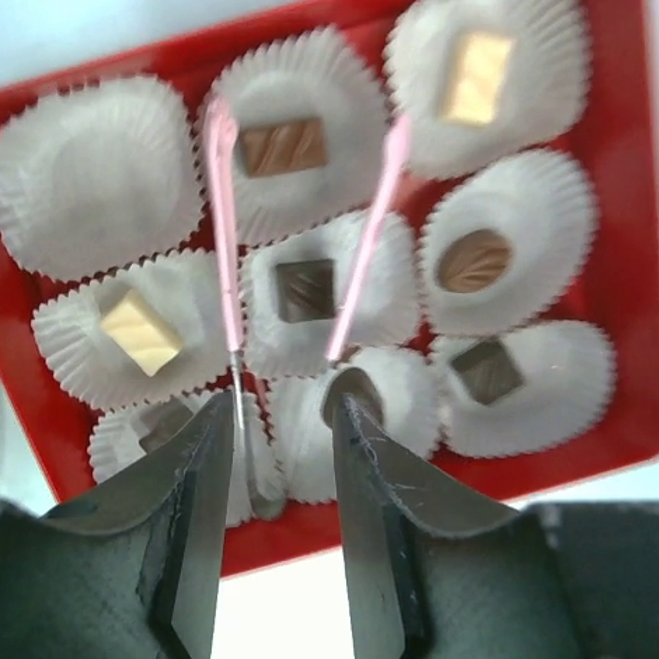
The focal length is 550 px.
Q: Nudge the dark square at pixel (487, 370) a little leftward in the picture: are the tan cube at pixel (132, 323) and the dark square then closer together or further apart?
A: closer together
Q: To crop this photo so the tan cube at pixel (132, 323) is cut out but the dark square stays in, which side should be trimmed: right or left?
A: left
Q: If this photo were rotated a quarter turn anticlockwise, which part would the red plate at pixel (617, 295) end up in, bottom or top?
A: top
Q: If the red plate at pixel (617, 295) were slid sideways to the nearer side edge of the photo, which edge would it reach, left or right?
A: right
